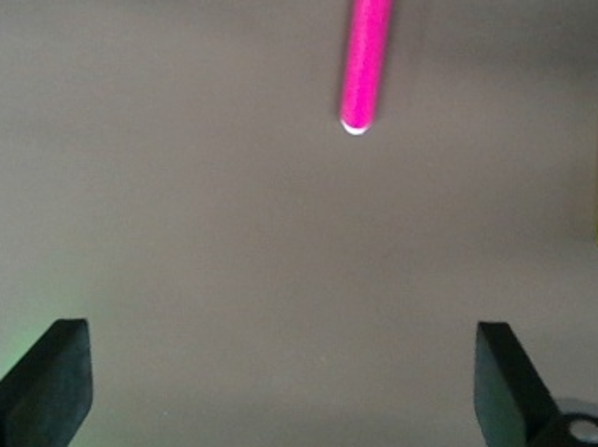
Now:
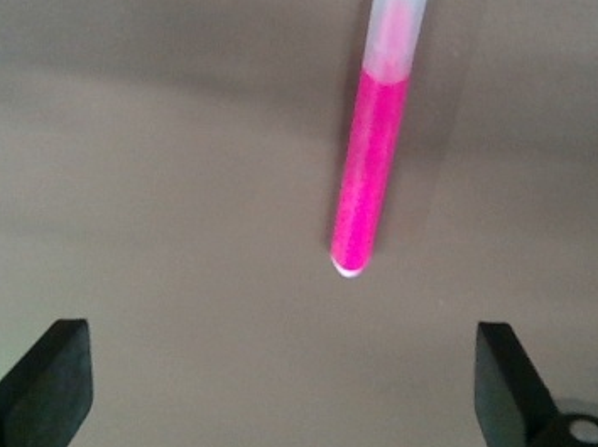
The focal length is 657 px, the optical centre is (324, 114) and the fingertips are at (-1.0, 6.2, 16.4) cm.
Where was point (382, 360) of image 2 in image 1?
[385, 217]
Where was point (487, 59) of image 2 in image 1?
out of view
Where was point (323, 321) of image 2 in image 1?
[335, 180]
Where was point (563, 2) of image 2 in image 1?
out of view
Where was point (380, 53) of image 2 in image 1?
out of view
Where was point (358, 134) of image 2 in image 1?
[361, 4]
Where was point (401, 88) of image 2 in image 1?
out of view
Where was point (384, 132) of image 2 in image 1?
[380, 1]
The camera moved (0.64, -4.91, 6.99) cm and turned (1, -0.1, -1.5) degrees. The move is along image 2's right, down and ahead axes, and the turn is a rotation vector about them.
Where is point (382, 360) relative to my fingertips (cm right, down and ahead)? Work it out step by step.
Same point in image 1: (385, 217)
Lens distortion: small
Corrected for the turn = (385, 217) rotated by (-1, 0.1, 1.5) degrees = (383, 230)
Parallax in y = 230 - 360 = -130 px
Pixels from centre = 230 - 114 = 116 px
Depth = (focal length · move down - pixels from centre · move ahead) / parallax = (657 · (-4.91) - 116 · 6.99) / (-130) = (-3225.87 - 810.84) / (-130) = -4036.71 / (-130) = 31.1 cm
Right of the camera = (x - centre x) · depth / focal length = (382 - 324) · 31.1 / 657 = 2.7 cm
Down from the camera = (y - centre y) · depth / focal length = (360 - 114) · 31.1 / 657 = 11.6 cm
From the fingertips = (right, down, depth) - fingertips = (2.7, 11.6, 31.1) - (-1.0, 6.2, 16.4) = (3.7, 5.4, 14.7) cm
Between the fingers? no
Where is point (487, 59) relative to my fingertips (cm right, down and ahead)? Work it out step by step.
Same point in image 1: out of view, so can't triangulate
Depth by eye ≈ 20.7 cm
Right of the camera = (x - centre x) · depth / focal length = (487 - 324) · 20.7 / 657 = 5.1 cm
Down from the camera = (y - centre y) · depth / focal length = (59 - 114) · 20.7 / 657 = -1.7 cm
From the fingertips = (right, down, depth) - fingertips = (5.1, -1.7, 20.7) - (-1.0, 6.2, 16.4) = (6.1, -7.9, 4.3) cm
Between the fingers? no
